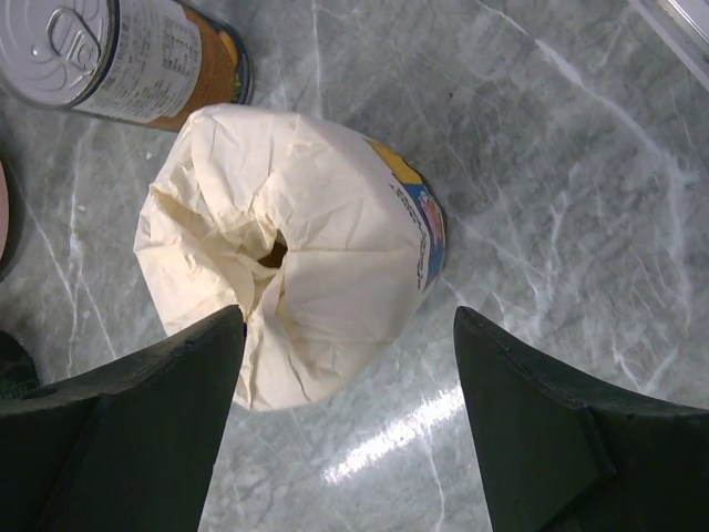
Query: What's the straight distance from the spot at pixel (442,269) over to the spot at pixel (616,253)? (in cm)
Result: approximately 9.0cm
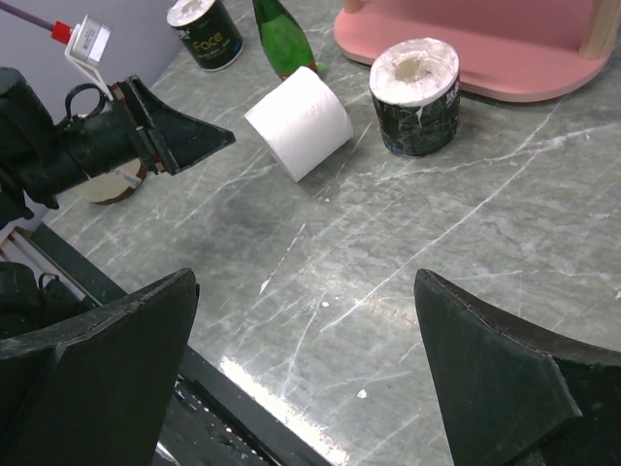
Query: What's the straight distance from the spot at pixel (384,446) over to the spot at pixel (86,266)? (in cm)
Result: approximately 53.2cm
